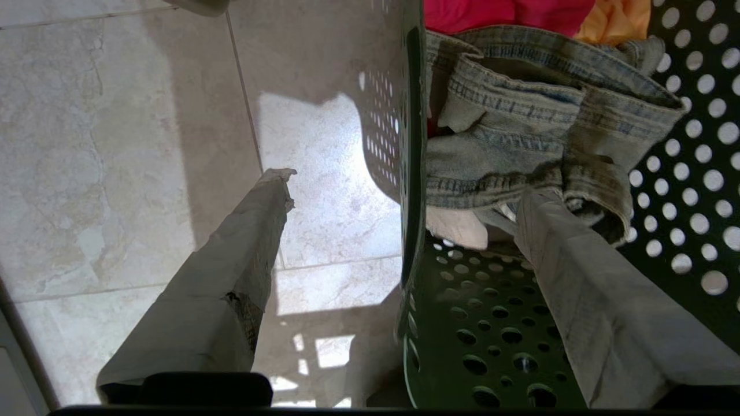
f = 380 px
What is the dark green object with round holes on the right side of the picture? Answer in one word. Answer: Basket
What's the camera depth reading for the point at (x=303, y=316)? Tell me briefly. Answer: In this image, the depth of the point at (x=303, y=316) is roughly 22.7 inches.
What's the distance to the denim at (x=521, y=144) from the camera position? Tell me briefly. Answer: The depth of the denim at (x=521, y=144) is 12.0 inches.
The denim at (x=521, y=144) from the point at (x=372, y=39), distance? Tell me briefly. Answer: Measured in 3D, the distance from the denim at (x=521, y=144) to the point at (x=372, y=39) is 9.9 inches.
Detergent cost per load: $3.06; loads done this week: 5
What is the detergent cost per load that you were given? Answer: $3.06 per load
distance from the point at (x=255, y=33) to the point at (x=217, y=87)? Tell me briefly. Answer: The estimated distance from the point at (x=217, y=87) to the point at (x=255, y=33) is 3.3 inches.
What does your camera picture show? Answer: It shows a gripper reaching into a holed laundry basket with clothes in it, on a tiled floor.
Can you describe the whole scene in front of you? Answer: My two gripper fingers reach down over a dark green plastic basket with round holes, standing on a beige tiled floor. Inside it are a piece of faded denim clothing, which is by my right finger, and some bright pink and orange fabric. Light falls on the tiles to the left, casting shadows of the basket.
